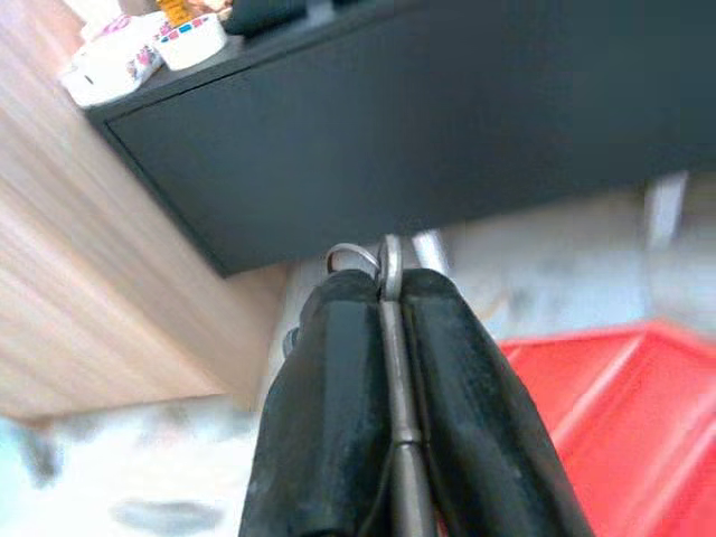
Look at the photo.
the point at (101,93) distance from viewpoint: 0.609 m
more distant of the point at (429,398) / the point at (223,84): the point at (223,84)
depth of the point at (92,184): 0.601 m
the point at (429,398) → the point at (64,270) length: 0.672 m
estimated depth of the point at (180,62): 0.602 m
